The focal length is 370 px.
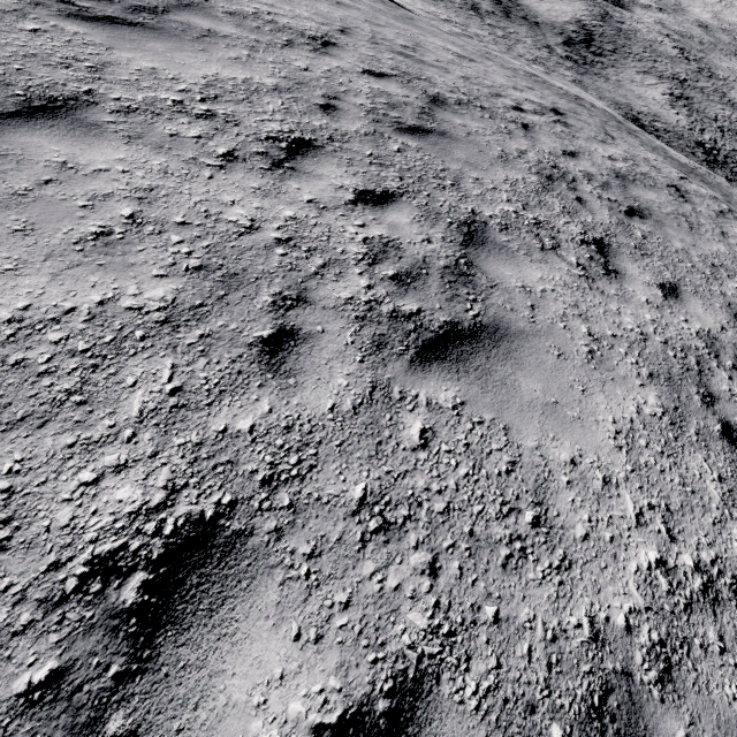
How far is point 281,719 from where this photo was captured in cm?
142

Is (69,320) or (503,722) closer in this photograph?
(503,722)

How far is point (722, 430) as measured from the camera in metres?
3.41

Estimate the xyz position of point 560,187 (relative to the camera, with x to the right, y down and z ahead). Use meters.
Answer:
(3.12, -2.95, 5.99)

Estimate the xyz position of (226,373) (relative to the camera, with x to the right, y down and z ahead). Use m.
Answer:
(-0.85, 0.03, 2.19)

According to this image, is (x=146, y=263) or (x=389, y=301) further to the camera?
(x=389, y=301)

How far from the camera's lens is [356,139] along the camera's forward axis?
4602 mm

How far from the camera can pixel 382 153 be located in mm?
4613

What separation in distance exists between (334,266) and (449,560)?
2276mm

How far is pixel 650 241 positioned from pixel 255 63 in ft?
21.0

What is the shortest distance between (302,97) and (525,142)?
14.3 ft

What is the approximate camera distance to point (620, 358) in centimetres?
357

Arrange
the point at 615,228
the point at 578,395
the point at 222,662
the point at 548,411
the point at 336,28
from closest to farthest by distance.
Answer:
the point at 222,662 < the point at 548,411 < the point at 578,395 < the point at 615,228 < the point at 336,28

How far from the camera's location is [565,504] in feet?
7.88

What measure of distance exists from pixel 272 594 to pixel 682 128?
76.0 metres

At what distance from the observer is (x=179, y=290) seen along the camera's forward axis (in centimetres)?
244

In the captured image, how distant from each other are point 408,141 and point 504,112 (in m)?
4.06

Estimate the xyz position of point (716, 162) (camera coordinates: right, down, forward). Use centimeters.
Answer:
(4597, -2712, 4862)

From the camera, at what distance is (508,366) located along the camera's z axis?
9.86 ft

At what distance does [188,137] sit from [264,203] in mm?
1140

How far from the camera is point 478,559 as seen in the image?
202cm

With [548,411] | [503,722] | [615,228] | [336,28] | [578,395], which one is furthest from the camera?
[336,28]
